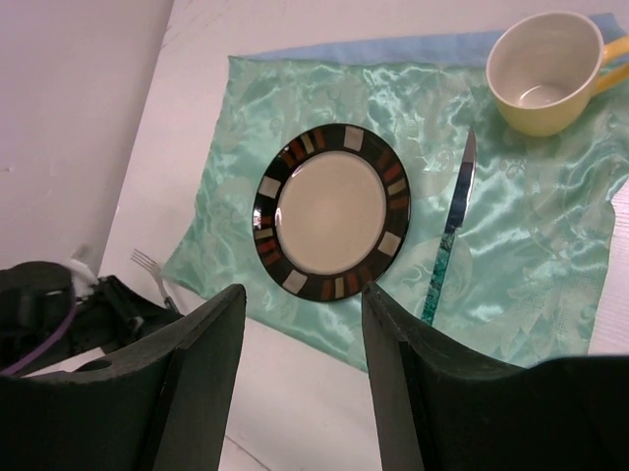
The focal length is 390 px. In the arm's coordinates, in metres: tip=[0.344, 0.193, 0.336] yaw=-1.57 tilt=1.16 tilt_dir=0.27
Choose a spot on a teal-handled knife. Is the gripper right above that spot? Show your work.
Teal-handled knife: pixel (459, 203)
Spot straight below the gripper: (466, 307)
Error right in the picture ≈ 0.003 m
Error up in the picture ≈ 0.110 m
Picture right, in the arm's axes = (cos(yaw), sin(yaw)) = (cos(-1.57), sin(-1.57)) = (0.001, -1.000)
Picture up, in the arm's axes = (-sin(yaw), cos(yaw)) = (1.000, 0.001)
Move = error right × picture right + error up × picture up = 0.003 × (0.001, -1.000) + 0.110 × (1.000, 0.001) = (0.110, -0.003) m
Goal = tip + move = (0.344, 0.193) + (0.110, -0.003) = (0.454, 0.190) m
Distance to move = √(0.110² + (-0.003)²) = 0.110 m
Lined up (within 0.02 m)? 0.110 ≥ 0.02, so no
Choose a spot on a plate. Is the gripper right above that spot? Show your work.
Plate: pixel (332, 201)
Spot straight below the gripper: (466, 307)
Error right in the picture ≈ -0.151 m
Error up in the picture ≈ 0.137 m
Picture right, in the arm's axes = (cos(yaw), sin(yaw)) = (cos(-1.57), sin(-1.57)) = (0.001, -1.000)
Picture up, in the arm's axes = (-sin(yaw), cos(yaw)) = (1.000, 0.001)
Move = error right × picture right + error up × picture up = -0.151 × (0.001, -1.000) + 0.137 × (1.000, 0.001) = (0.137, 0.151) m
Goal = tip + move = (0.344, 0.193) + (0.137, 0.151) = (0.481, 0.344) m
Distance to move = √(0.137² + 0.151²) = 0.204 m
Lined up (within 0.02 m)? 0.204 ≥ 0.02, so no
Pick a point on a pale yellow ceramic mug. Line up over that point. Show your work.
Pale yellow ceramic mug: pixel (544, 64)
Spot straight below the gripper: (466, 307)
Error right in the picture ≈ 0.097 m
Error up in the picture ≈ 0.209 m
Picture right, in the arm's axes = (cos(yaw), sin(yaw)) = (cos(-1.57), sin(-1.57)) = (0.001, -1.000)
Picture up, in the arm's axes = (-sin(yaw), cos(yaw)) = (1.000, 0.001)
Move = error right × picture right + error up × picture up = 0.097 × (0.001, -1.000) + 0.209 × (1.000, 0.001) = (0.209, -0.097) m
Goal = tip + move = (0.344, 0.193) + (0.209, -0.097) = (0.553, 0.096) m
Distance to move = √(0.209² + (-0.097)²) = 0.230 m
Already lined up (within 0.02 m)? 0.230 ≥ 0.02, so no
